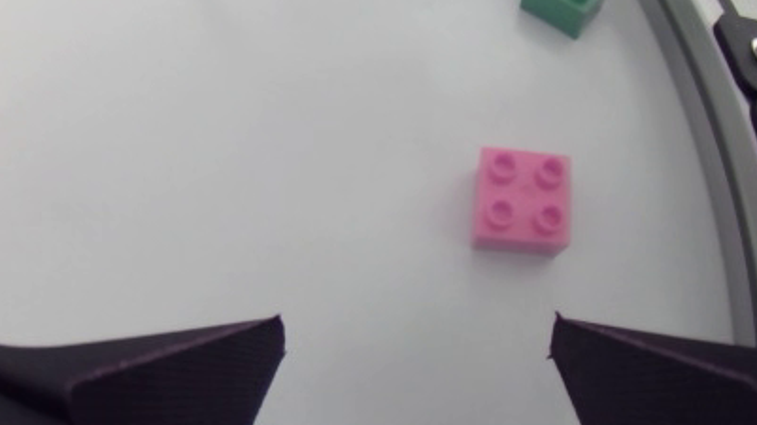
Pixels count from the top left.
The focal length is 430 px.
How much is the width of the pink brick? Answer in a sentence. Edge to edge, the pink brick spans 32 millimeters.
